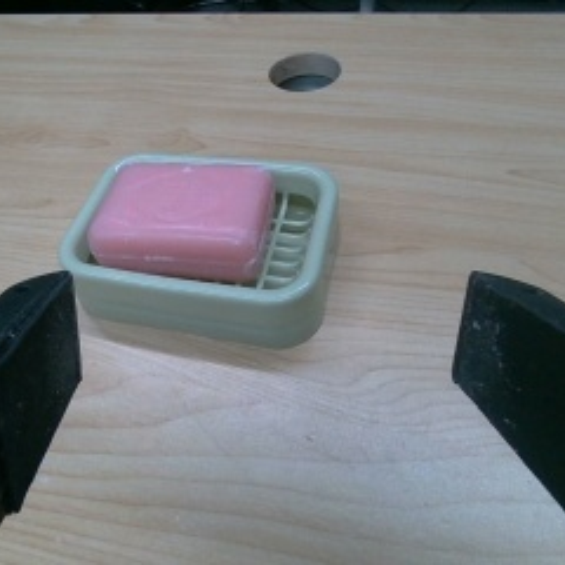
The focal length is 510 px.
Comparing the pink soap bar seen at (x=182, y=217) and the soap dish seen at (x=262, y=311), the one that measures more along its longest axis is the soap dish.
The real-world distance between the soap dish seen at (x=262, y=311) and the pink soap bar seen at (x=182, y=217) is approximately 2.1 inches.
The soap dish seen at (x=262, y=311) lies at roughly 8.2 inches from the camera.
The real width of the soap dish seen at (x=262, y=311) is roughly 3.2 inches.
